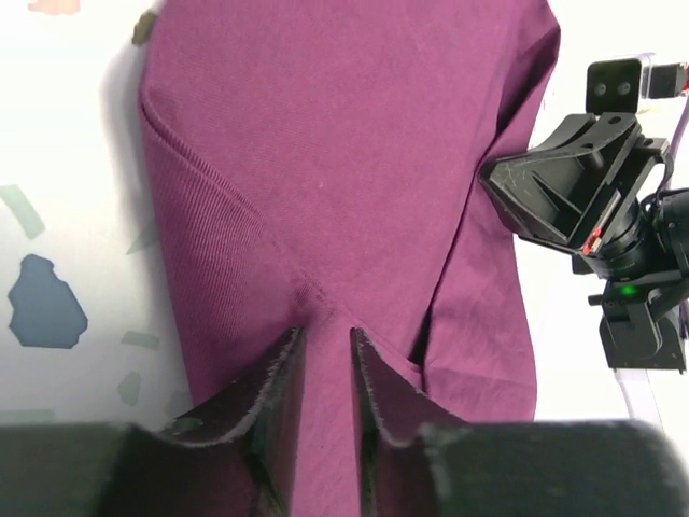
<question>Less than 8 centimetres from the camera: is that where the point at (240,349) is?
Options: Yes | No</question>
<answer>No</answer>
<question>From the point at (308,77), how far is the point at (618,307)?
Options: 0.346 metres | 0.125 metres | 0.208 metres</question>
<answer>0.346 metres</answer>
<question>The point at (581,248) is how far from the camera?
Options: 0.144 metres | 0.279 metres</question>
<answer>0.279 metres</answer>
